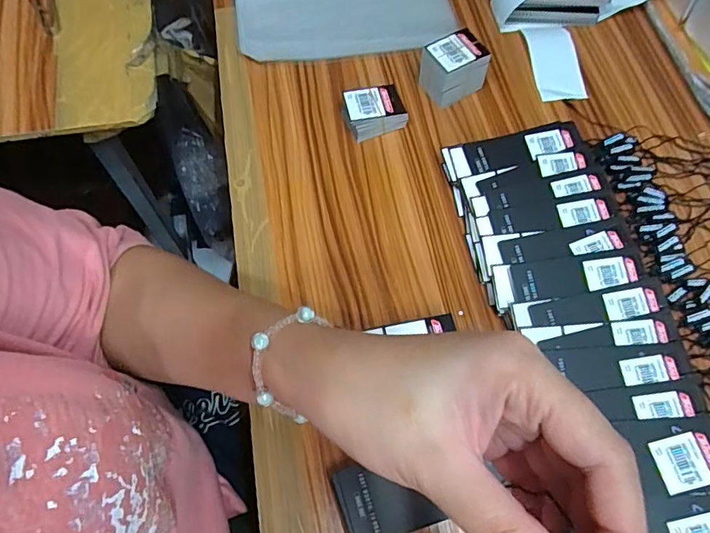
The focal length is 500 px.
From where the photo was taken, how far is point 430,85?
1.571 feet

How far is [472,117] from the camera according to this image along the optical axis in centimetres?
51.6

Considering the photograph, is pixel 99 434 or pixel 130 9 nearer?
pixel 99 434

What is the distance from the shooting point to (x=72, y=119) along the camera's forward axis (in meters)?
0.476

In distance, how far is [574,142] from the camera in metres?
0.458

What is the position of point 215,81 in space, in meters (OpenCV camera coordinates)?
(-0.167, -0.222, 0.605)

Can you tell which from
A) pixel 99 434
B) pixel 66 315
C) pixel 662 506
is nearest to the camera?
pixel 99 434

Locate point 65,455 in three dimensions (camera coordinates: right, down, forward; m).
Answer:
(-0.123, 0.081, 0.215)

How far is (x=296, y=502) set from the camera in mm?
351

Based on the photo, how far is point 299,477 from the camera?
1.166 ft

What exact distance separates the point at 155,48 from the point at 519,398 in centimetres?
51.1

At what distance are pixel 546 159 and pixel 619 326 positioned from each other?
0.157 m

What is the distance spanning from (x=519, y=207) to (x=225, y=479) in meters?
0.341

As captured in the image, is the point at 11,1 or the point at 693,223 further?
the point at 11,1

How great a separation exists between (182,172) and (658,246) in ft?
1.840

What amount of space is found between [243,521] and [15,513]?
25.5 centimetres

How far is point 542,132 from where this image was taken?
46.1cm

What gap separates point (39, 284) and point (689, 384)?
1.401ft

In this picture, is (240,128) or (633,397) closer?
(633,397)

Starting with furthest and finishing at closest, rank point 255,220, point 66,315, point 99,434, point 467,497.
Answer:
point 255,220 > point 66,315 > point 99,434 > point 467,497

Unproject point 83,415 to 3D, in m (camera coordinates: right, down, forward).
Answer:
(-0.124, 0.068, 0.230)

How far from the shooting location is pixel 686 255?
434mm

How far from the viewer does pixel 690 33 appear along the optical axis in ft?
1.798
